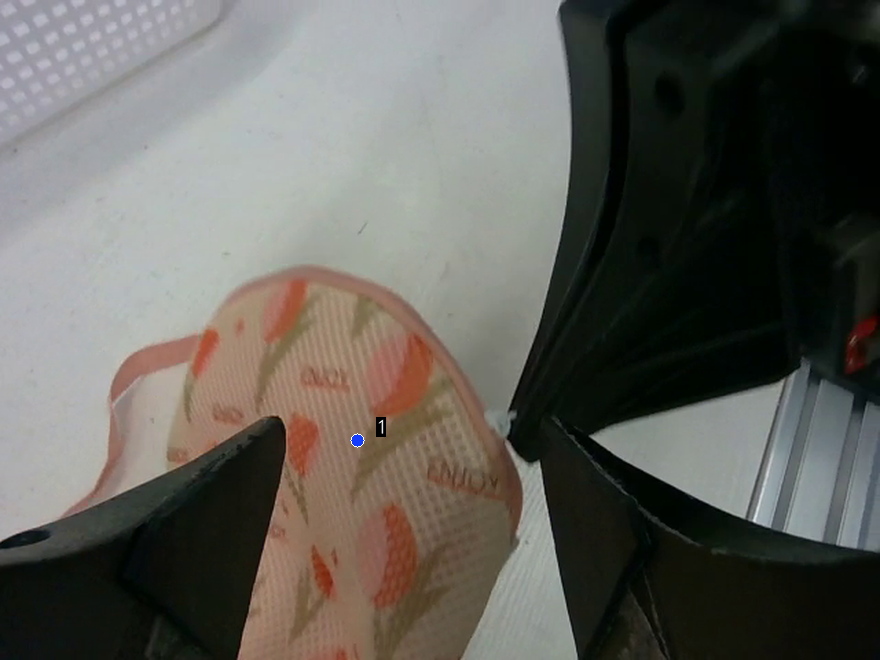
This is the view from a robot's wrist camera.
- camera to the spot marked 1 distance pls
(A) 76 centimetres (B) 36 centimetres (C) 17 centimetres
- (C) 17 centimetres
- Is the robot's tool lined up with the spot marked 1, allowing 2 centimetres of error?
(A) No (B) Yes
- (A) No
